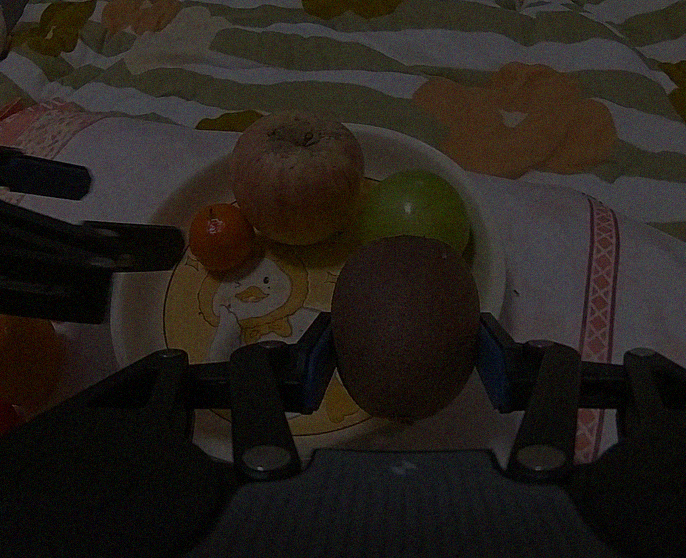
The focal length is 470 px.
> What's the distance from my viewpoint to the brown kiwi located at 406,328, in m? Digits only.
0.119
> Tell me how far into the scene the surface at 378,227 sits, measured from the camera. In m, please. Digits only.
0.213
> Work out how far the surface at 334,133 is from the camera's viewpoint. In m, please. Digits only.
0.229
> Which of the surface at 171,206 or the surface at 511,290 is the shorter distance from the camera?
surface at 511,290
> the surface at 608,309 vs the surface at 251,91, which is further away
surface at 251,91
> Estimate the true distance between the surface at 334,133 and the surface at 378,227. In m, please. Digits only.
0.056
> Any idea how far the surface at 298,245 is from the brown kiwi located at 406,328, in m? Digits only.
0.151
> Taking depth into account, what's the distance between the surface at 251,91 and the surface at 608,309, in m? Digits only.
0.649
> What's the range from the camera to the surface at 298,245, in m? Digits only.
0.261
